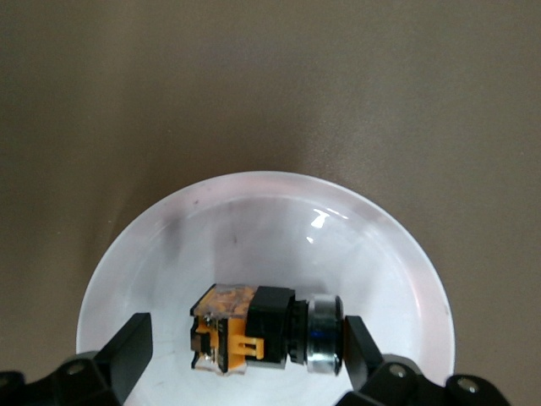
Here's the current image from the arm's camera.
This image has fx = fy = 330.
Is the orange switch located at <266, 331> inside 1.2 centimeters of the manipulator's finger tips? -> no
